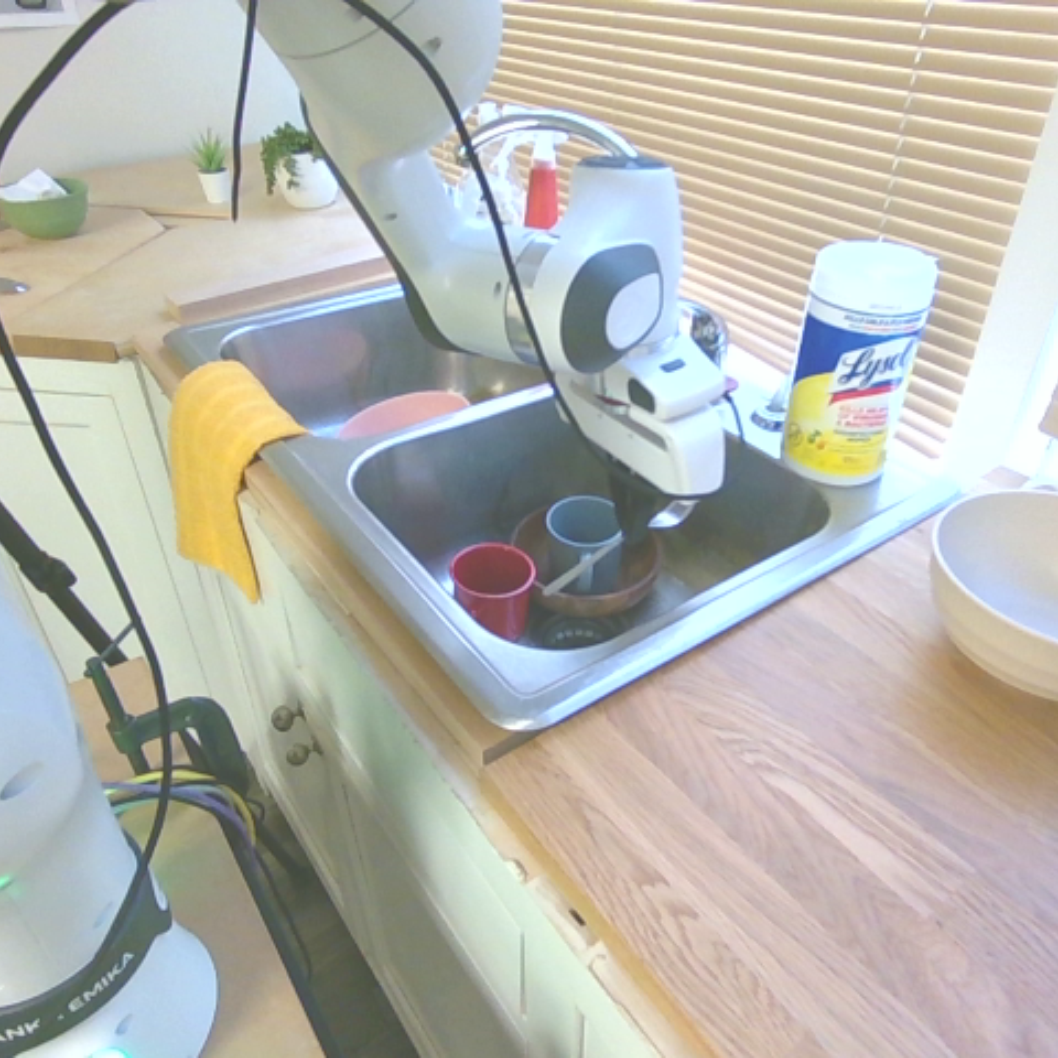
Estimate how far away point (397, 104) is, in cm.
40.6
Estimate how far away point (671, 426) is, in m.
0.67
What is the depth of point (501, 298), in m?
0.59
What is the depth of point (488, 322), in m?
0.61
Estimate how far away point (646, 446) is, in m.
0.72
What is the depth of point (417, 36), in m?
0.38
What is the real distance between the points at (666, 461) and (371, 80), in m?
0.39
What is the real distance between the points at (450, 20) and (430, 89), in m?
0.03
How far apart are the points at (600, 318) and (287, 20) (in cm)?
26.3
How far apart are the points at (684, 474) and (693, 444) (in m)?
0.03
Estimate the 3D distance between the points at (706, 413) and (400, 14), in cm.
38.1
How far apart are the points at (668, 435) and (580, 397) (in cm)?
14.1
